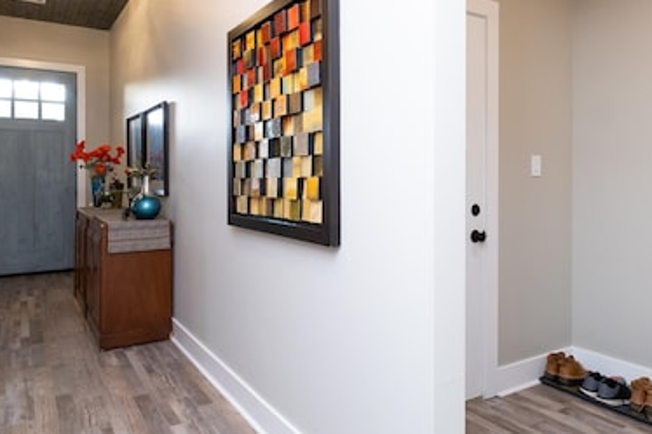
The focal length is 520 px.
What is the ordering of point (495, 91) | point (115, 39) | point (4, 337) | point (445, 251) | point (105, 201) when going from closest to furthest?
1. point (445, 251)
2. point (495, 91)
3. point (4, 337)
4. point (105, 201)
5. point (115, 39)

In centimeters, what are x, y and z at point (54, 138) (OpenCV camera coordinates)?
(-300, -88, 576)

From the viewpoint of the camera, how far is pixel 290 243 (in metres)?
2.10

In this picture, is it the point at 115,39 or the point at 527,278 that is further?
the point at 115,39

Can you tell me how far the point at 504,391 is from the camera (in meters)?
2.70

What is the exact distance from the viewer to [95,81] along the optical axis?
5903 millimetres

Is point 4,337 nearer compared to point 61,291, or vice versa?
point 4,337

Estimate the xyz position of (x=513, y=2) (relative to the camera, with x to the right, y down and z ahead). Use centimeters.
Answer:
(98, -112, 262)

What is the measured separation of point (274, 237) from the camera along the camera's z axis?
2.22 meters

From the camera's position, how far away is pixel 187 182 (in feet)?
10.9

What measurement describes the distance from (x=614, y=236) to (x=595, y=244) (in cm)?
12

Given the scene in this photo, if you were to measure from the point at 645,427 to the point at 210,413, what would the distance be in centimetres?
197

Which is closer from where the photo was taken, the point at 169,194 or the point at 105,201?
the point at 169,194

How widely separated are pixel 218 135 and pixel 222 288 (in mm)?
822

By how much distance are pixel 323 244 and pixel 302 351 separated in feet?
1.61

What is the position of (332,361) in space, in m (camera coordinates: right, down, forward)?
(0.02, 0.51, 1.86)

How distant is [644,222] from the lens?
2.64 m

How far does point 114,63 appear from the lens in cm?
567

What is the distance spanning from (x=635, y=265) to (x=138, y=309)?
2.98 m

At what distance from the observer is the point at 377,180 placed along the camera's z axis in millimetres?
1589

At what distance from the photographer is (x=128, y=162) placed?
4.98 metres

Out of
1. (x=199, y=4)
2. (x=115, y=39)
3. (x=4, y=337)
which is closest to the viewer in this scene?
(x=199, y=4)

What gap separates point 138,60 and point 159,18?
0.80 metres
